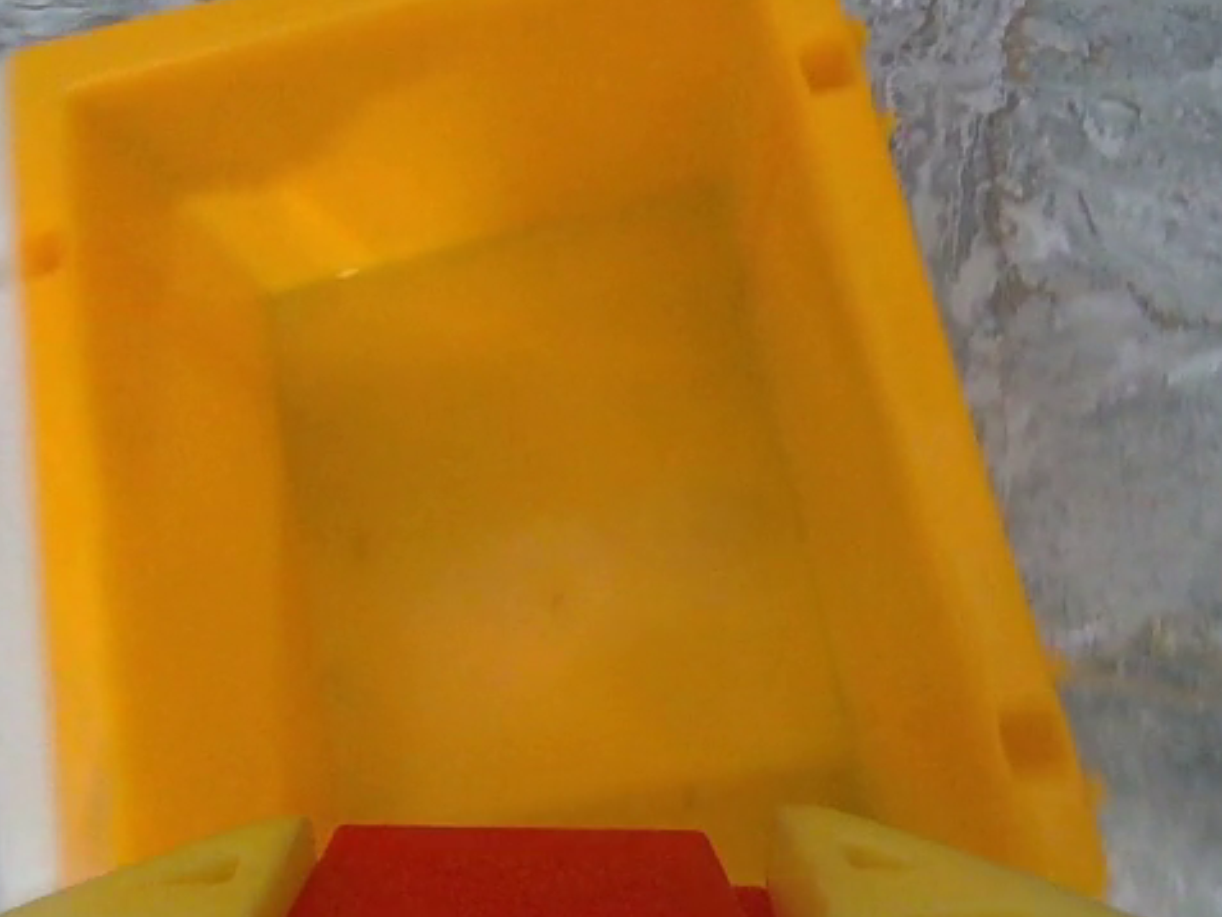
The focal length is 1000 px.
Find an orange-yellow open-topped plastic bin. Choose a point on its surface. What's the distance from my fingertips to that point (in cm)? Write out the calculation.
Where the fingertips would meet: pixel (537, 866), depth ≈ 9.3 cm
Orange-yellow open-topped plastic bin: pixel (513, 467), depth ≈ 20.4 cm
Ahead = object depth − fingertip depth = 20.4 − 9.3 = 11.1 cm
Right of the fingertips ≈ -0.4 cm
Down from the fingertips ≈ -4.0 cm
Distance = √(ahead² + right² + down²) = √(11.1² + (-0.4)² + (-4.0)²) = 11.8 cm
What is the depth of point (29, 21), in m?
0.247
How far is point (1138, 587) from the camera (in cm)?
18.6
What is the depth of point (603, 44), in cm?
15.5
